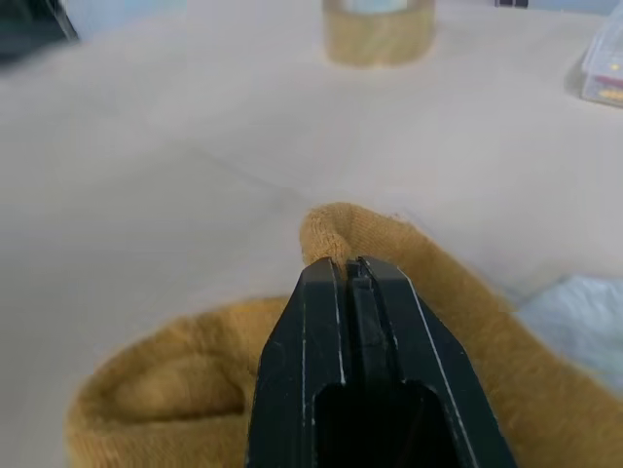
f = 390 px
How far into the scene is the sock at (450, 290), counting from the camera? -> 10.9 centimetres.
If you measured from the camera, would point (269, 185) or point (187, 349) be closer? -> Point (187, 349).
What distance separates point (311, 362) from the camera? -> 6.0 centimetres.
